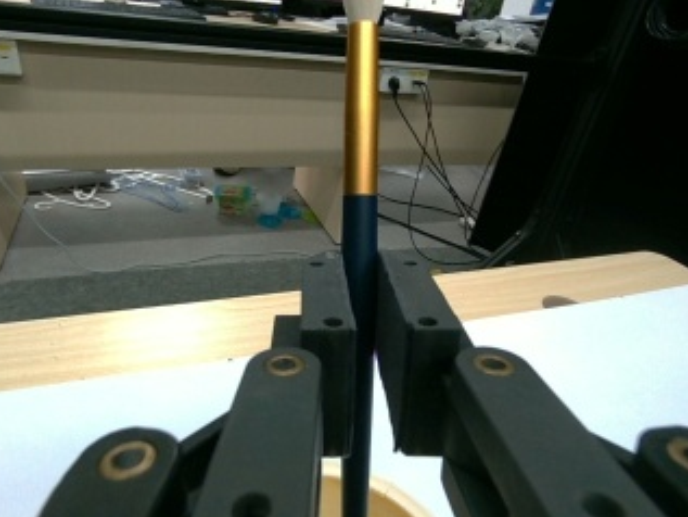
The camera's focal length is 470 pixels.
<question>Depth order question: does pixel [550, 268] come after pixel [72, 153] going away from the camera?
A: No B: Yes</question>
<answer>A</answer>
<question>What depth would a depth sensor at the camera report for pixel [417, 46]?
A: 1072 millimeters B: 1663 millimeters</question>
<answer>A</answer>
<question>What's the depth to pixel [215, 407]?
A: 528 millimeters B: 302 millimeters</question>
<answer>B</answer>
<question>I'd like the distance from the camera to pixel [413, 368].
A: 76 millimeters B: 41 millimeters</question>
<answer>A</answer>
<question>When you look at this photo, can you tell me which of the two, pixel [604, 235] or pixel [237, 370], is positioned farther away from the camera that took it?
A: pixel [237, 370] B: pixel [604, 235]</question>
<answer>B</answer>
